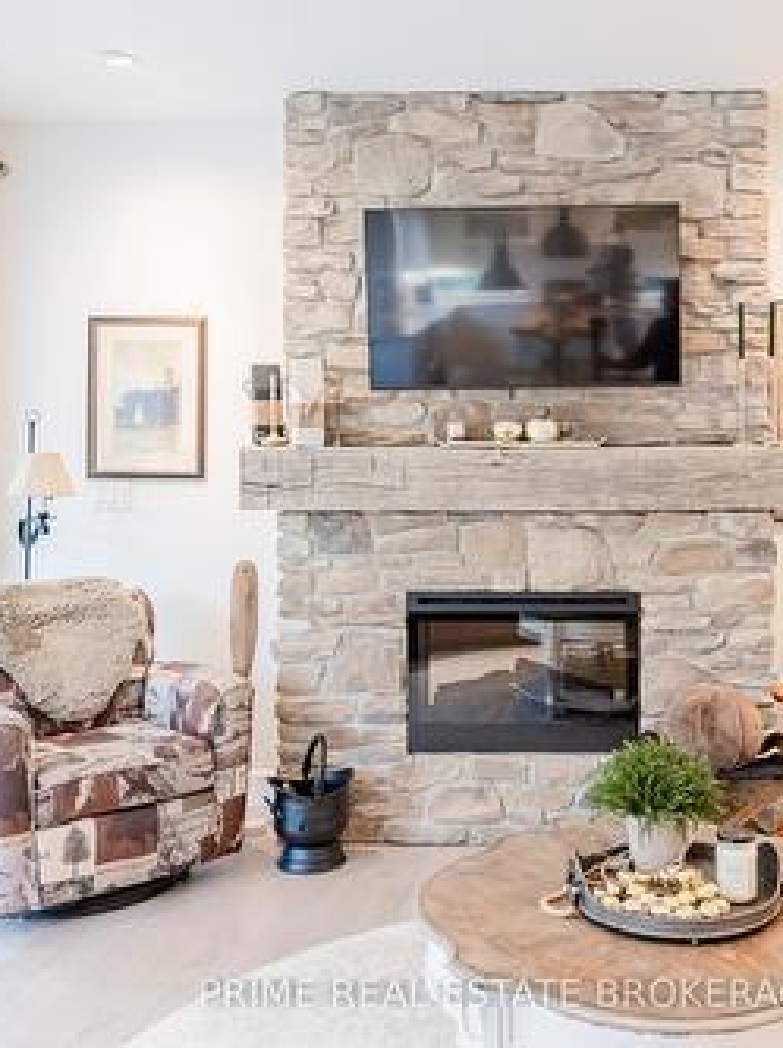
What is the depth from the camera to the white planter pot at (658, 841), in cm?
224.0
